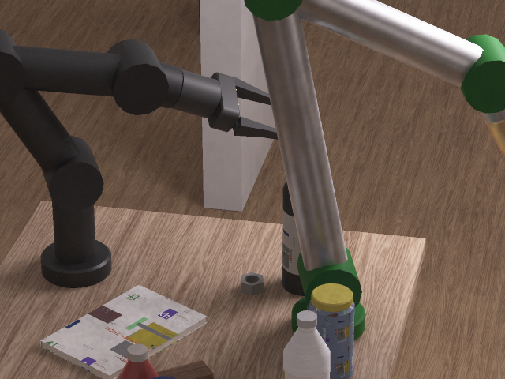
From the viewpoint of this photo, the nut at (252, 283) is 10.9ft away.
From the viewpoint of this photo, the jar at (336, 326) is 10.0ft away.
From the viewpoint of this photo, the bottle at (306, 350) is 9.5ft away.
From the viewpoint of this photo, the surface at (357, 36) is 9.8ft away.
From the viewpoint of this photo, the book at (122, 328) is 10.6ft away.
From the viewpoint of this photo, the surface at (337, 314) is 10.0ft away.
